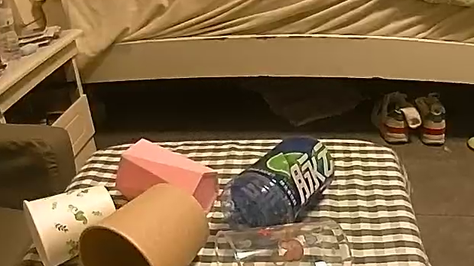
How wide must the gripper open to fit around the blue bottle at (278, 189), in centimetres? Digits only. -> 6.7
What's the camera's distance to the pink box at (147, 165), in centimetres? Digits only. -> 46.4
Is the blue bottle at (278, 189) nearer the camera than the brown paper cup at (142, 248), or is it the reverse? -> brown paper cup
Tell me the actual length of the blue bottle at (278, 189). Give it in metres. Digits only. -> 0.122
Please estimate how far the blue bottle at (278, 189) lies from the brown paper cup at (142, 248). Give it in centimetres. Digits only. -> 13.9
